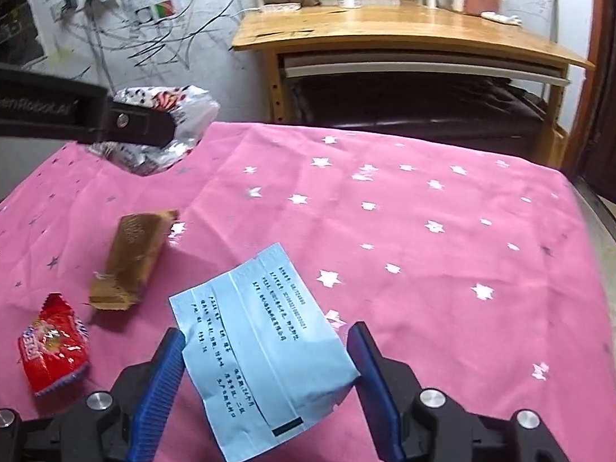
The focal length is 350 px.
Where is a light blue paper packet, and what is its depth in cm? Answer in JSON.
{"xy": [263, 348], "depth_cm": 10.8}
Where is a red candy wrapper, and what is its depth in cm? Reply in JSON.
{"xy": [58, 351], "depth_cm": 14.8}
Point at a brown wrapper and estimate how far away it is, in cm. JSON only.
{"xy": [134, 258], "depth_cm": 20.4}
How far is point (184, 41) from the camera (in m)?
1.24
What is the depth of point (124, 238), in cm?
21.7
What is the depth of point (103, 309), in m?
0.20
